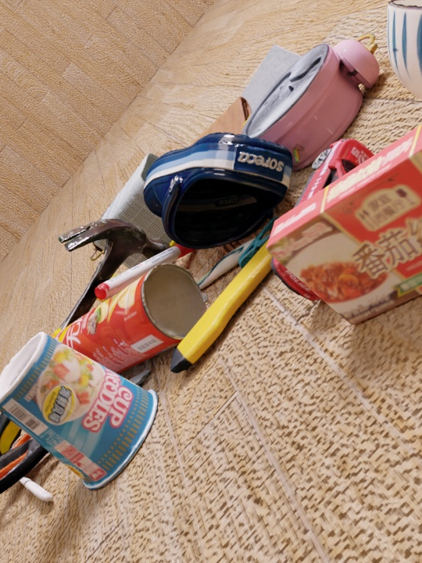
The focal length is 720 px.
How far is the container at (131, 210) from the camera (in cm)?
87.9
